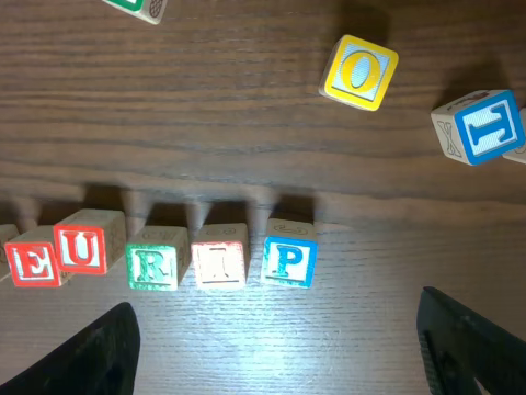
The red-faced cube near (91, 232) lies roughly 6 in from the fingertips.
